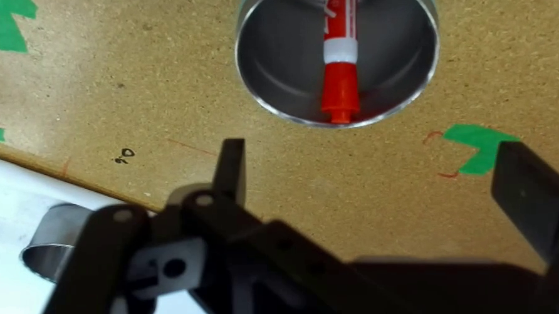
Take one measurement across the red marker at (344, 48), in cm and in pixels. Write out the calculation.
Actual size ≈ 1.6 cm
Endpoints: (323, 48), (357, 48)
Apparent size = 357 - 323 = 34 px
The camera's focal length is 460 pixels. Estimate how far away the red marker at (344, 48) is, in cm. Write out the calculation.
Distance from the camera = focal length × actual size / apparent size = 460 × 1.6 / 34 = 21.6 cm
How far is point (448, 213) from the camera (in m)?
0.475
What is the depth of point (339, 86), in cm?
21.5
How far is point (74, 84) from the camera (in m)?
0.384
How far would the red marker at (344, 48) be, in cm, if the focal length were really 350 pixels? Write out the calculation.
Distance from the camera = focal length × actual size / apparent size = 350 × 1.6 / 34 = 16.5 cm
